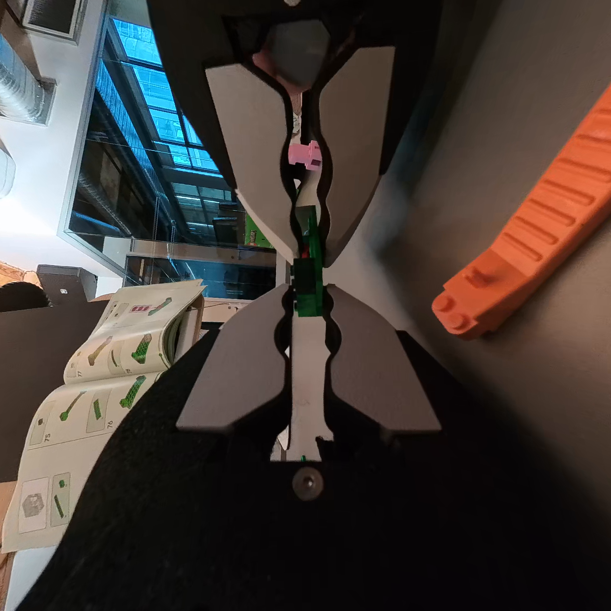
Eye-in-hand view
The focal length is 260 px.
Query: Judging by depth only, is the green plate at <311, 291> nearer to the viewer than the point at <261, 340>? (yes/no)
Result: No
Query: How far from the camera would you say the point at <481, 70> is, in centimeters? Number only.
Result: 8.7
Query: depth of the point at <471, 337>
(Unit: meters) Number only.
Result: 0.077
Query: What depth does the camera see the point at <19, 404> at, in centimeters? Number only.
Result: 37.9
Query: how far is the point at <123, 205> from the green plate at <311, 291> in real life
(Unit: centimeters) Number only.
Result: 540.0
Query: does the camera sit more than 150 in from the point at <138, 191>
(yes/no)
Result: Yes
